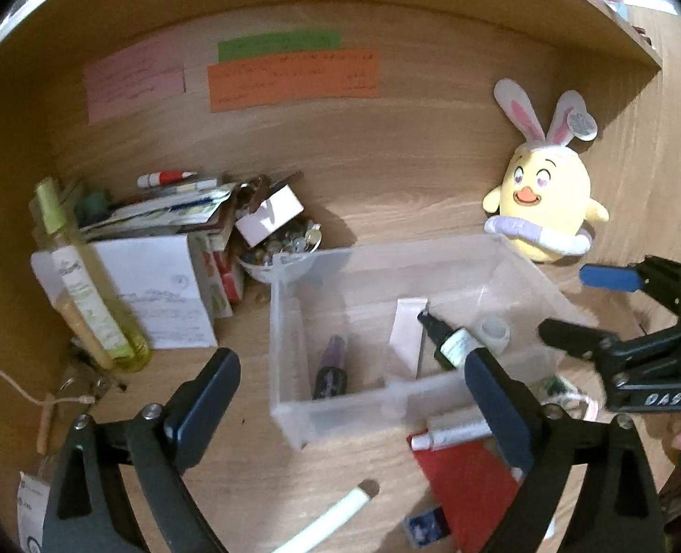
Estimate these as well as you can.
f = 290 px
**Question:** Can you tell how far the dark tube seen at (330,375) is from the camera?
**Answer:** 22 cm

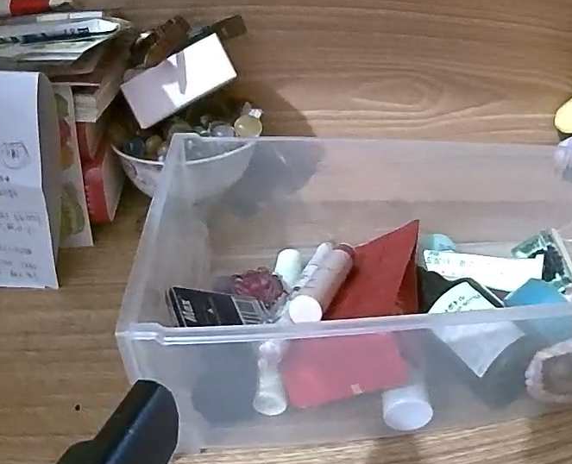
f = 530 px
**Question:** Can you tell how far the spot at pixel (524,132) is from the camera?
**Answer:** 46 cm

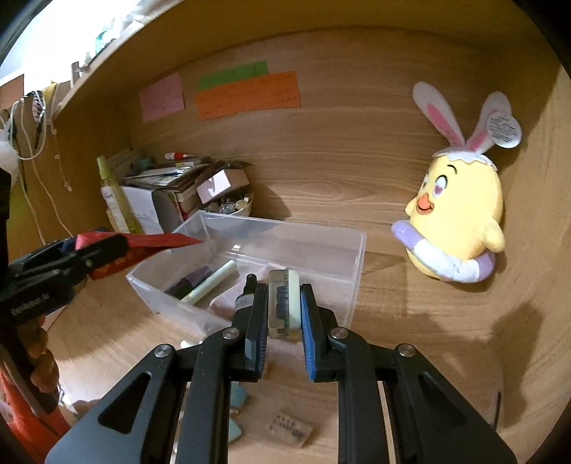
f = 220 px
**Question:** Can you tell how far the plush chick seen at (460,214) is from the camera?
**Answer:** 18 cm

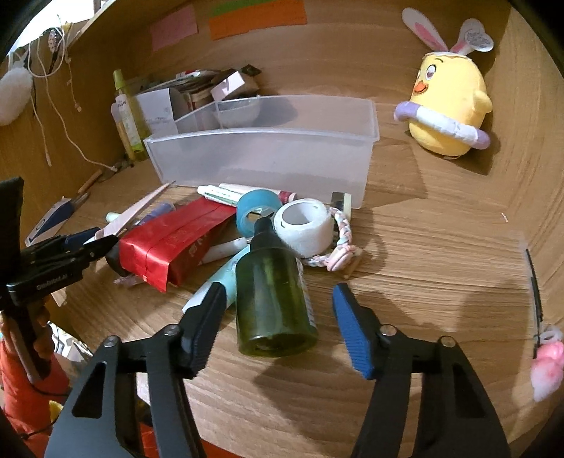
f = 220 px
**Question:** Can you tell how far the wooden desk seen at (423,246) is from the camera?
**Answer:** 15 cm

